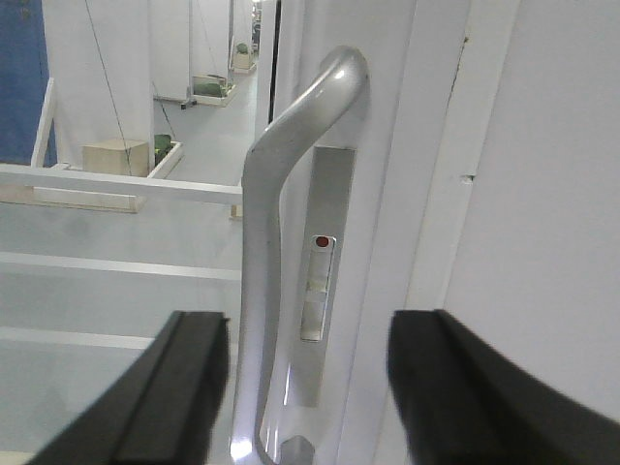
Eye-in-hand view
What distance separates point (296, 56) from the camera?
Roughly 28.0 centimetres.

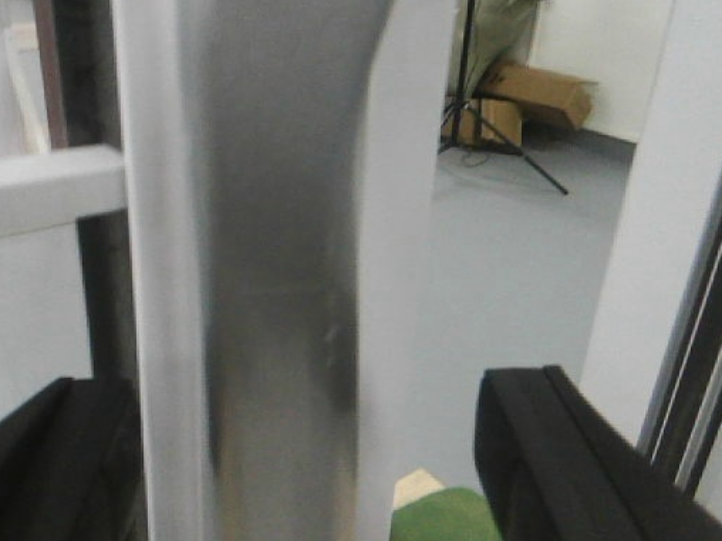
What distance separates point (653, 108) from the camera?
Roughly 36.9 centimetres.

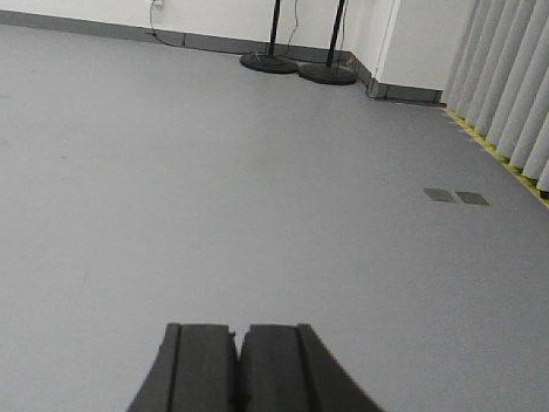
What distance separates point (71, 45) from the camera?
Roughly 354.0 centimetres.

